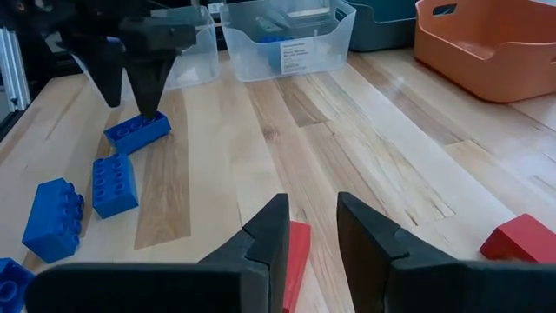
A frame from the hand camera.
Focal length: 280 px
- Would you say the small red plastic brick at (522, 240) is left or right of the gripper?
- Right.
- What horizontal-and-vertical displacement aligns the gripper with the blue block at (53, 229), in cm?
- 18.3cm left, 6.8cm down.
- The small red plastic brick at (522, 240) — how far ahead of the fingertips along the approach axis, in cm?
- About 5.7cm.
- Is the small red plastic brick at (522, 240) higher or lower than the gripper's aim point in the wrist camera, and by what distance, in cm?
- 5.8cm down.
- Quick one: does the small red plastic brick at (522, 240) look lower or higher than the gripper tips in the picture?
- Lower.
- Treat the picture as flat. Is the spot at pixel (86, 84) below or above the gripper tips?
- Above.
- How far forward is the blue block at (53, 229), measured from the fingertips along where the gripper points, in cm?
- About 8.1cm.
